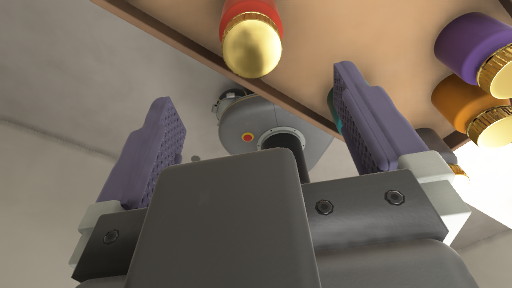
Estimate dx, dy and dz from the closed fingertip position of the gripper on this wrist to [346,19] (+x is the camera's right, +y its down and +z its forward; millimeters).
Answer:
(97, -104, 116)

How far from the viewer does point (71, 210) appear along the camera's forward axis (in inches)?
45.55

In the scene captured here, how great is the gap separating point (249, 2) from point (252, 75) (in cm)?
5.6

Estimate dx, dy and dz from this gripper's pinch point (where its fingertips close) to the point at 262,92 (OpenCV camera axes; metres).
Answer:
(0.009, -0.033, 0.144)

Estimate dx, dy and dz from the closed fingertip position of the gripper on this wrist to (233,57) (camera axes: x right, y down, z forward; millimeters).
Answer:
(-16, -42, 48)

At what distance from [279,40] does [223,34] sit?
0.04 m

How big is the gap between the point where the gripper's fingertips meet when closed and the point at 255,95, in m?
0.83

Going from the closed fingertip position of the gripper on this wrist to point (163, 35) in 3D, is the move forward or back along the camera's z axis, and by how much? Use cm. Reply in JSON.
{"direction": "forward", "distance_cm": 9.7}

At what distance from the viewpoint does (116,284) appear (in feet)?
0.21

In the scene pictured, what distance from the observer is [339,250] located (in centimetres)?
6.0

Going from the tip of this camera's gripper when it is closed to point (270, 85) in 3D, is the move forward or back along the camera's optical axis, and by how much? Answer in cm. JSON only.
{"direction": "forward", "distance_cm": 16.6}

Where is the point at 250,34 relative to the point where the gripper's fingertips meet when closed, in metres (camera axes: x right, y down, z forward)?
(-0.002, -0.055, 0.036)

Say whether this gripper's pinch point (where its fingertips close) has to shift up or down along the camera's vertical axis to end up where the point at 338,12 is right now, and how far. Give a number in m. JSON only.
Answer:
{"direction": "up", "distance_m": 0.109}

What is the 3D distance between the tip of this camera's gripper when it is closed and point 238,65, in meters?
0.07

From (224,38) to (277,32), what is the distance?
0.131 feet

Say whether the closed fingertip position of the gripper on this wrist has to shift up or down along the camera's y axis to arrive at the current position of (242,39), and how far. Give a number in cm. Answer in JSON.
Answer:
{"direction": "up", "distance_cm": 5.2}

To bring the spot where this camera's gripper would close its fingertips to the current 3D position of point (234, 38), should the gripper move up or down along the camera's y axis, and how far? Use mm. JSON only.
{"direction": "up", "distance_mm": 52}

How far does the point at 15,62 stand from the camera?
41.42 inches

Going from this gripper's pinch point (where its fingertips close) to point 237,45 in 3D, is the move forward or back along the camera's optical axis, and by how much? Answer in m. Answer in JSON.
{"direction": "forward", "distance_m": 0.042}

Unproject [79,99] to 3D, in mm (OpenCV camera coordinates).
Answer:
(-804, -203, 1180)
